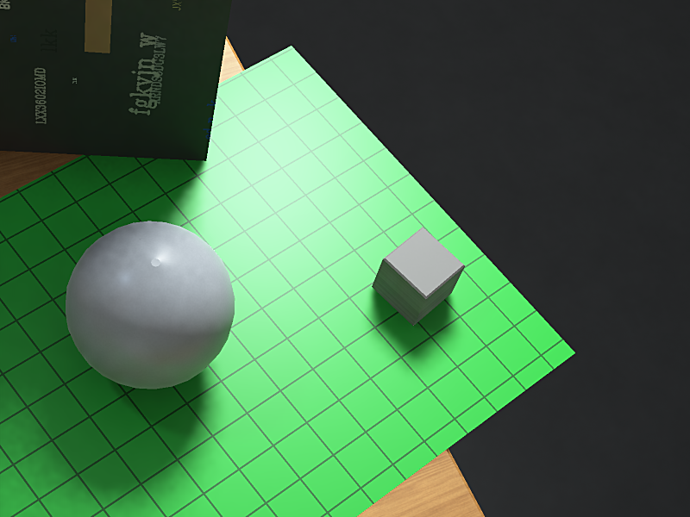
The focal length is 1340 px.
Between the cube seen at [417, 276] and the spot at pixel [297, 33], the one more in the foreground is the cube seen at [417, 276].
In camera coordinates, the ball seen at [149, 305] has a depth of 499 millimeters.
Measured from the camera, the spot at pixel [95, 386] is 546 millimeters away.
